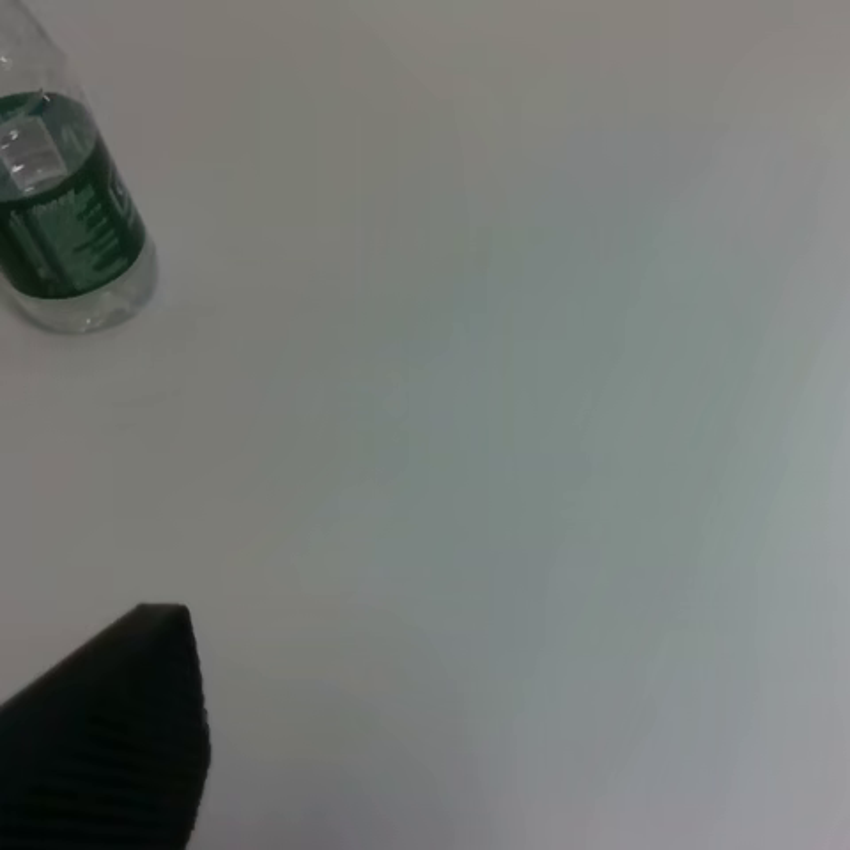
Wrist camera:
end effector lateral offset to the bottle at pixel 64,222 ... left by 6.5 in
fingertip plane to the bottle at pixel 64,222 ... 9.9 in
